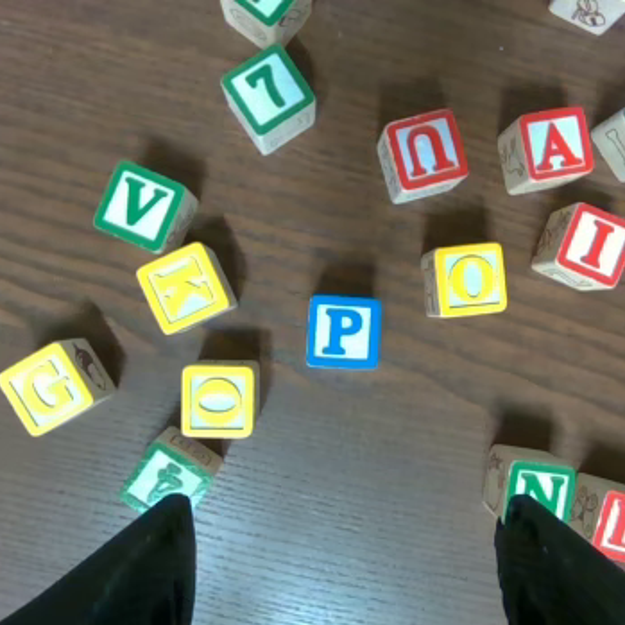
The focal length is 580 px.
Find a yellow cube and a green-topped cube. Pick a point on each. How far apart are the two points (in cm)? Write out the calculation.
Yellow cube: at (58, 384), depth: about 23.8 cm
Green-topped cube: at (269, 92), depth: about 24.1 cm
Gap across the image: about 14.9 cm
Depth gap = 24.1 - 23.8 = 0.3 cm
Distance = sqrt(gap across the image^2 + depth gap^2) = sqrt(14.9^2 + 0.3^2) = 14.9 cm
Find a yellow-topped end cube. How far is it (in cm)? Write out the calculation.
Location: (221, 384)
Opposite edges: (219, 362), (219, 437)
Span in the image = 437 - 362 = 75 px
True span: about 3.1 cm
Depth = focal length * true span / span in the image = 580 * 3.1 / 75 = 24.0 cm
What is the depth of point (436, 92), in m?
0.276
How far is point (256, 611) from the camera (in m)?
0.276
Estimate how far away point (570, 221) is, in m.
0.251
